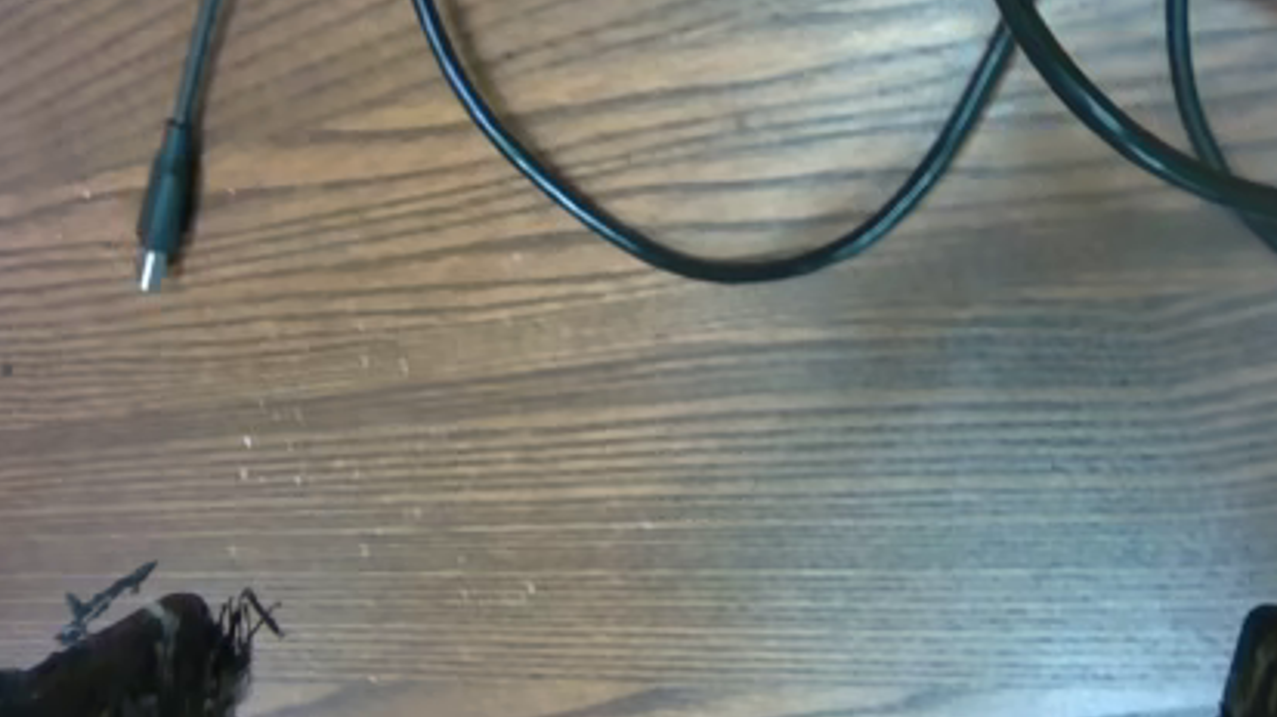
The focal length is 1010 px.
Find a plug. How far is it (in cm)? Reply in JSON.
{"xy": [174, 168], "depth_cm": 27.3}
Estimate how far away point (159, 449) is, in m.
0.309
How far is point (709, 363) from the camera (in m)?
0.244
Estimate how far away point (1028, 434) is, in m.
0.223
